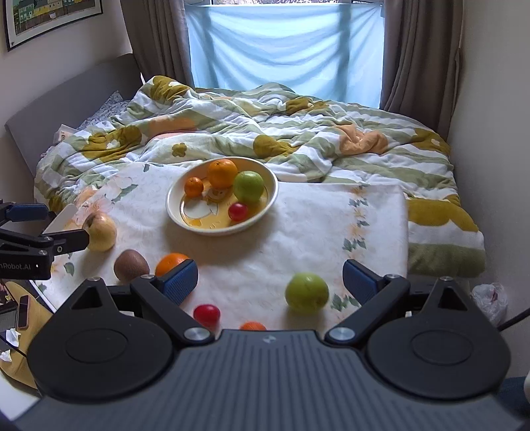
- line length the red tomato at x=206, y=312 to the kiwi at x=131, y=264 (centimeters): 13.1
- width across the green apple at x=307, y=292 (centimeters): 5.2
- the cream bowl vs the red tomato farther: cream bowl
